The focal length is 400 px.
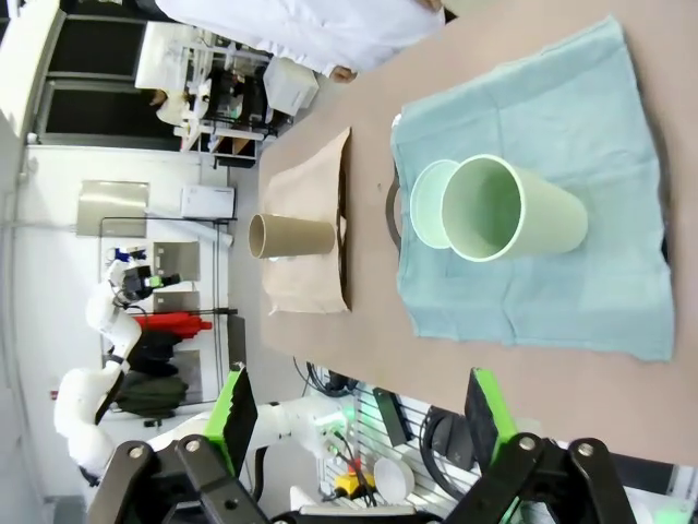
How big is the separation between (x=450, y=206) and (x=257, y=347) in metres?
3.416

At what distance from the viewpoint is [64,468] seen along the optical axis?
10.466ft

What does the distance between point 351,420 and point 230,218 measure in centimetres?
367.8

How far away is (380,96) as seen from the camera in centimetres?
66.7

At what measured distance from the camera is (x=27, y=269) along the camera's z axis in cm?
313.1

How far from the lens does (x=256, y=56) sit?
3.040 meters

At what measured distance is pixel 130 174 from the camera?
3.730 metres

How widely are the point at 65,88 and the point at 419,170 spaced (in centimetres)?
454.0

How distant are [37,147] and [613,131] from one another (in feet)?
15.561

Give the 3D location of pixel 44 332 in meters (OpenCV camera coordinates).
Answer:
(-3.261, 0.646, 3.223)

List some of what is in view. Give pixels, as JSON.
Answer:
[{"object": "green cup", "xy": [513, 211]}]

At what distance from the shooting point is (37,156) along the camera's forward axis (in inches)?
123.09

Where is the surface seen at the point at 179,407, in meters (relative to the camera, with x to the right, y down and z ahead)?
(-1.939, 1.516, 3.924)

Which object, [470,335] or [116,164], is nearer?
[470,335]

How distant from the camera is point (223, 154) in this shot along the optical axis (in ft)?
11.552

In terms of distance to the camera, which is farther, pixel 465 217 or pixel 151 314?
pixel 151 314

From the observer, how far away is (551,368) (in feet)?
1.363

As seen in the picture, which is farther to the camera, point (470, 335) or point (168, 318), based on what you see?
point (168, 318)
